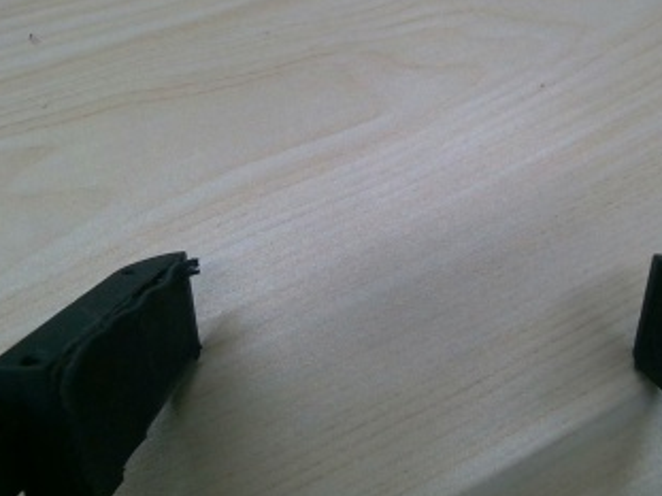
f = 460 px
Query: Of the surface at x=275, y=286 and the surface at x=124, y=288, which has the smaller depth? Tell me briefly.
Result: Going with the surface at x=124, y=288.
